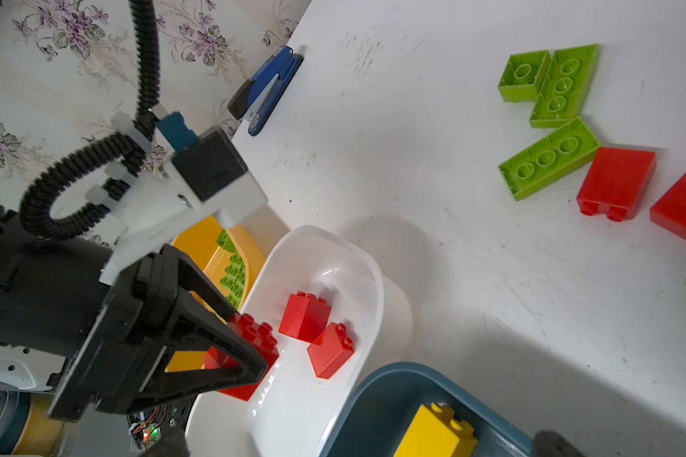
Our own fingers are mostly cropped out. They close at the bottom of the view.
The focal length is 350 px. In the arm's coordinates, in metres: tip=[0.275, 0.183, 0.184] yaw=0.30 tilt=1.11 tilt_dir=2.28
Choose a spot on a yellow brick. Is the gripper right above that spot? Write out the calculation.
Yellow brick: at (432, 454)
Where the gripper would land: (529, 447)
Offset right in the picture: about -0.050 m
Offset up in the picture: about -0.002 m
Picture right, in the arm's axes = (cos(yaw), sin(yaw)) = (cos(0.30), sin(0.30)) = (0.955, 0.296)
Picture up, in the arm's axes = (-sin(yaw), cos(yaw)) = (-0.296, 0.955)
Move = offset right * picture right + offset up * picture up = -0.050 * (0.955, 0.296) + (-0.002) * (-0.296, 0.955) = (-0.047, -0.017) m
New position = tip + move = (0.275, 0.183) + (-0.047, -0.017) = (0.228, 0.166) m
Length of the move = sqrt((-0.047)^2 + (-0.017)^2) = 0.050 m
Lined up (within 0.02 m)? 0.050 >= 0.02, so no
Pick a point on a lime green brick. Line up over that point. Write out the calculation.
Lime green brick: at (572, 69)
Where the gripper would land: (529, 447)
Offset right in the picture: about 0.092 m
Offset up in the picture: about 0.252 m
Picture right, in the arm's axes = (cos(yaw), sin(yaw)) = (cos(0.30), sin(0.30)) = (0.955, 0.296)
Picture up, in the arm's axes = (-sin(yaw), cos(yaw)) = (-0.296, 0.955)
Move = offset right * picture right + offset up * picture up = 0.092 * (0.955, 0.296) + 0.252 * (-0.296, 0.955) = (0.013, 0.268) m
New position = tip + move = (0.275, 0.183) + (0.013, 0.268) = (0.288, 0.451) m
Length of the move = sqrt(0.013^2 + 0.268^2) = 0.268 m
Already lined up (within 0.02 m)? 0.268 >= 0.02, so no
